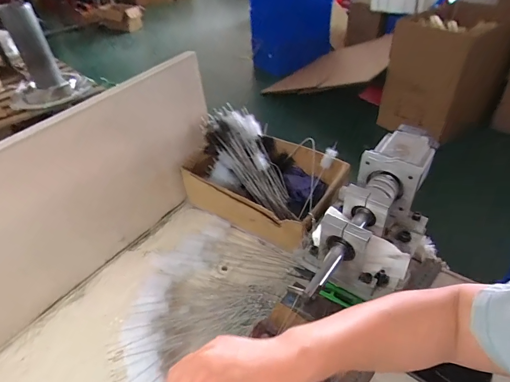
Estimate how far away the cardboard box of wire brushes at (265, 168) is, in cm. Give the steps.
Opposite edges: (205, 120), (338, 190)
True size ≈ 29.0 cm
Size in pixels = sqrt((338 - 205)^2 + (190 - 120)^2) = 150 px
Focal length ≈ 340 px
Distance = focal length * true size / size in pixels = 340 * 29.0 / 150 = 65.7 cm
